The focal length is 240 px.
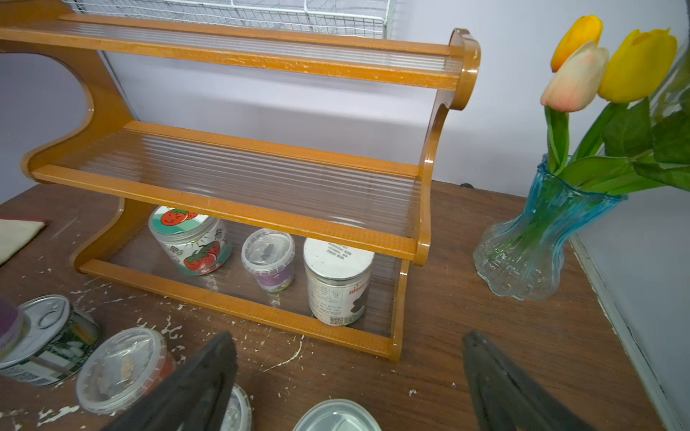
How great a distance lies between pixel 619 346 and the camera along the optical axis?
13.07 inches

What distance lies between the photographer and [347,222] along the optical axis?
0.266 m

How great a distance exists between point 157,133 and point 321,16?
0.995 feet

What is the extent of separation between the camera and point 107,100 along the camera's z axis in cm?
36.0

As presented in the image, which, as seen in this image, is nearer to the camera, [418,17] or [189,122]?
[418,17]

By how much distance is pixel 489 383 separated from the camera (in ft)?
0.259

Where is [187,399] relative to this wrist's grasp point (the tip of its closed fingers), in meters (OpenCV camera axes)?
(-0.046, 0.000, -0.026)

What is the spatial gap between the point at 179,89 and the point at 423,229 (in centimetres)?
70.6

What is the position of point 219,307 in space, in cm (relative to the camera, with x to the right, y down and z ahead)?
(-17.3, 12.5, 32.9)

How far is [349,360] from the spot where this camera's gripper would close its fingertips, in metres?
0.251

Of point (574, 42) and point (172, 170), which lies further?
point (172, 170)

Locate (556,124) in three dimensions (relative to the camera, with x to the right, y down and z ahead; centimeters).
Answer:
(20.4, -7.7, 23.6)

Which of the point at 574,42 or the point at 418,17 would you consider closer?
the point at 574,42

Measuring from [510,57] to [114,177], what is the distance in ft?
2.025

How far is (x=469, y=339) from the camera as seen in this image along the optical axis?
0.094m

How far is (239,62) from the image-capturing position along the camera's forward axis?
0.197 meters

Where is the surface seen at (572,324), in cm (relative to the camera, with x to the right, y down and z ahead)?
(32.9, 15.6, 35.2)

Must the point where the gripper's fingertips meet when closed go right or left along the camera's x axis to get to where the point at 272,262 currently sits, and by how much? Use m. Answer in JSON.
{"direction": "left", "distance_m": 0.099}

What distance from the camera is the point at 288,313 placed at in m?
0.328

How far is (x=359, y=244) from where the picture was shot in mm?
241

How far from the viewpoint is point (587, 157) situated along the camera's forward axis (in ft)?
0.752

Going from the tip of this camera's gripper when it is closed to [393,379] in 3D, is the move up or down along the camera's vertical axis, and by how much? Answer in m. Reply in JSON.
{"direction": "down", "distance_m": 0.145}

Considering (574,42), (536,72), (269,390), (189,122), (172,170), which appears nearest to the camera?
(574,42)

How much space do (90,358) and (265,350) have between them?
0.171 metres

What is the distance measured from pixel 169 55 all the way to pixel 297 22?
0.593 feet

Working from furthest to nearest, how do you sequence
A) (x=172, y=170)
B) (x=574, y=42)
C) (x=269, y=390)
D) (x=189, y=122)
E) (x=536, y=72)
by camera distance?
1. (x=189, y=122)
2. (x=536, y=72)
3. (x=172, y=170)
4. (x=269, y=390)
5. (x=574, y=42)

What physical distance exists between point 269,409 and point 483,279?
351 mm
